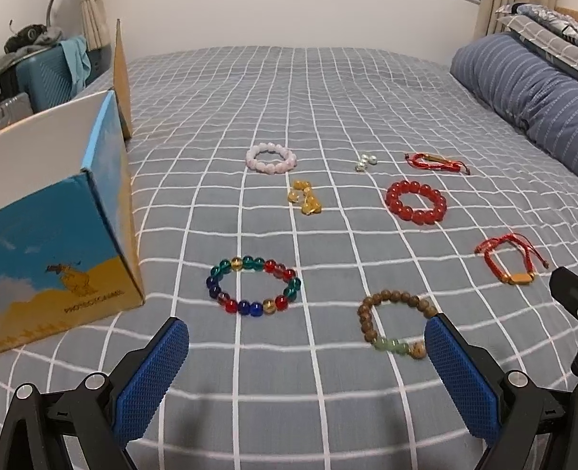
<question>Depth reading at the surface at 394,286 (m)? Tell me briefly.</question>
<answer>The z-distance from the camera to the surface at 394,286 is 0.215 metres.</answer>
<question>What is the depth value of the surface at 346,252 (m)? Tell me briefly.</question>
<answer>The surface at 346,252 has a depth from the camera of 0.242 metres.</answer>
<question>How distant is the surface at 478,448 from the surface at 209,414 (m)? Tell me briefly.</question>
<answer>The distance from the surface at 209,414 to the surface at 478,448 is 0.164 metres.</answer>
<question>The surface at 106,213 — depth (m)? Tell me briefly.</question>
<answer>Relative to the camera, the surface at 106,213 sits at a depth of 0.149 metres.</answer>
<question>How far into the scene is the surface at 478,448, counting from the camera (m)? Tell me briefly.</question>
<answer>The range from the camera to the surface at 478,448 is 0.112 metres.</answer>
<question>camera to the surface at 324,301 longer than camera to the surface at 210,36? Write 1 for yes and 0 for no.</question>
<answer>0</answer>
